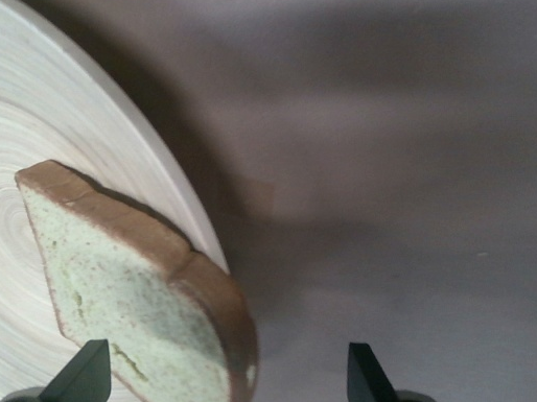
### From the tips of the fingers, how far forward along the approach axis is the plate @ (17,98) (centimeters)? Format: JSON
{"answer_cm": 4.2}

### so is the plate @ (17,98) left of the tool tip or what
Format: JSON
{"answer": true}

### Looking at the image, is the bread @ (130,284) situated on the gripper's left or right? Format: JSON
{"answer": "left"}

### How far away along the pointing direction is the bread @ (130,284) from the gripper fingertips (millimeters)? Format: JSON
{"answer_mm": 10}

